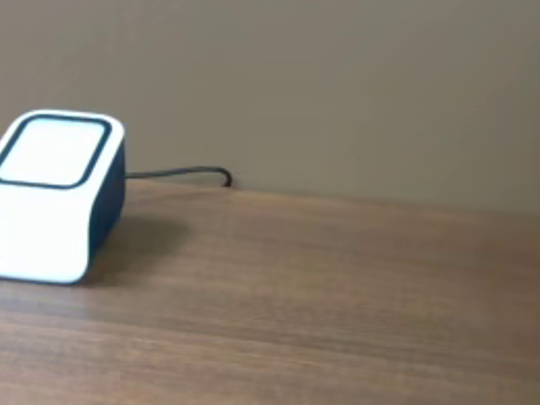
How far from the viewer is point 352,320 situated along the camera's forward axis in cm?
45.4

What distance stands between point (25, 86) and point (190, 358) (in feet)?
1.151

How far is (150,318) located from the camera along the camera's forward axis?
1.472 feet

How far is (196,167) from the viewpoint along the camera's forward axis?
2.133ft

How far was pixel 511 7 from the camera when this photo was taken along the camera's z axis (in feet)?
1.795

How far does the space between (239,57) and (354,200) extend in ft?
0.553

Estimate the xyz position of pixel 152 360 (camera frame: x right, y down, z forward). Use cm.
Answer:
(-7.0, 9.5, 41.0)

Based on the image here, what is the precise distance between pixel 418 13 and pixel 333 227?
194mm

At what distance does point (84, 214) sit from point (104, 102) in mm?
198

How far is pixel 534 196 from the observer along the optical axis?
61.3 cm

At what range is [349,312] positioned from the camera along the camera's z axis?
0.464 meters

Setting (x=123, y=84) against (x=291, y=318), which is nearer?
(x=291, y=318)

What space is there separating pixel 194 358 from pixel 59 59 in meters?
0.339

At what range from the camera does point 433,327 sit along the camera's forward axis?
452 mm

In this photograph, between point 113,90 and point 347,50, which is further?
point 113,90

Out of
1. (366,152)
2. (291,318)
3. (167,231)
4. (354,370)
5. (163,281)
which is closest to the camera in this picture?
(354,370)

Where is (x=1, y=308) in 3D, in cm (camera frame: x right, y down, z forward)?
(-17.6, 7.0, 45.3)

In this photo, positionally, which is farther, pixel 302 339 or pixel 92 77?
pixel 92 77

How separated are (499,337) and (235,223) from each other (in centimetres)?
24.3

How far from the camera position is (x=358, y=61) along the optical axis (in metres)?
0.584

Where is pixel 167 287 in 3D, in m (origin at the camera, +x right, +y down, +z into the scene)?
(-0.072, 0.061, 0.485)

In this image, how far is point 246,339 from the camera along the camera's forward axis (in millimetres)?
430

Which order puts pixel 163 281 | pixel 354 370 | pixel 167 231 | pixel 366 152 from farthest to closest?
pixel 366 152 > pixel 167 231 > pixel 163 281 > pixel 354 370
